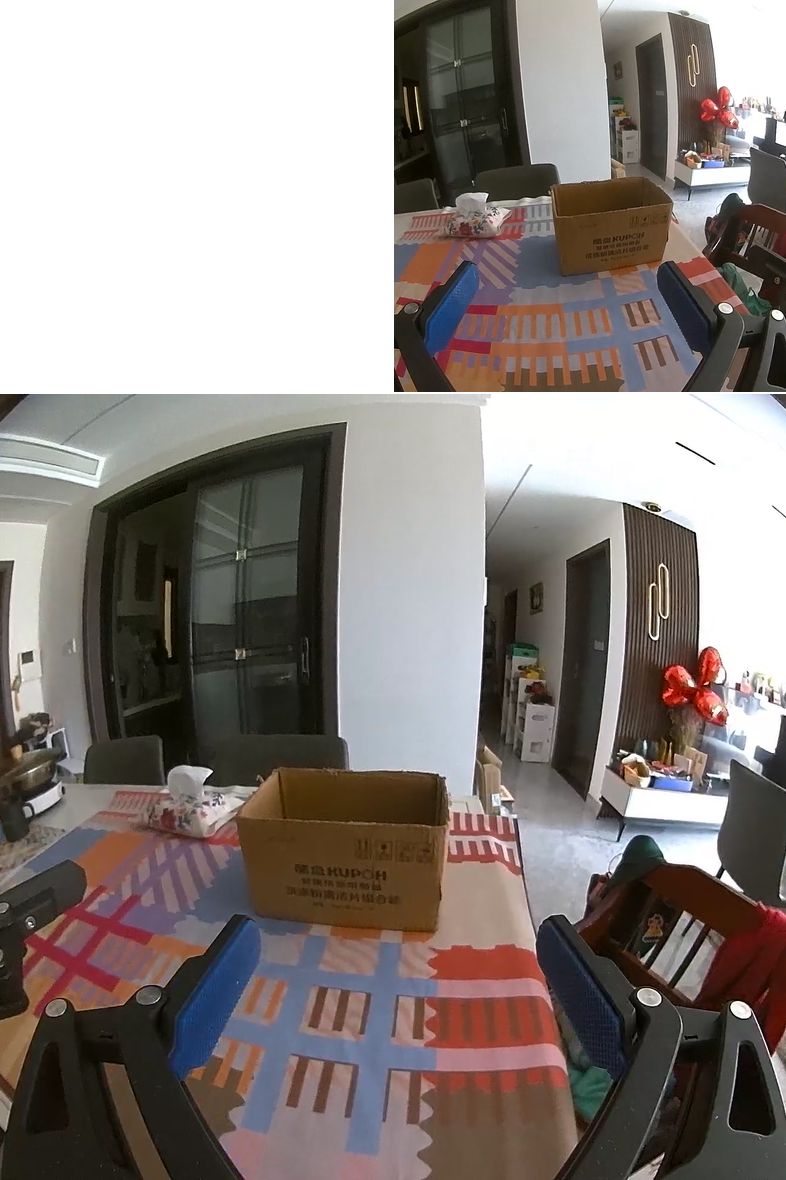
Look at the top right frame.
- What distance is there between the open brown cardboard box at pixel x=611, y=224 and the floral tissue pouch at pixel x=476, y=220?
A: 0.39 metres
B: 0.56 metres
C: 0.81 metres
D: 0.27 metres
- A: 0.39 metres
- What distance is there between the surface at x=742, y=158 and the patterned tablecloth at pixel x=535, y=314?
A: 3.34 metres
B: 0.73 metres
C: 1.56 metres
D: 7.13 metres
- A: 3.34 metres
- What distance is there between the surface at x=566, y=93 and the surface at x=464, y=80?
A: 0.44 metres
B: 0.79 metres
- B: 0.79 metres
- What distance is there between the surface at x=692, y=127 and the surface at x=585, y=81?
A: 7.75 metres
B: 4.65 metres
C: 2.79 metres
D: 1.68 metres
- D: 1.68 metres
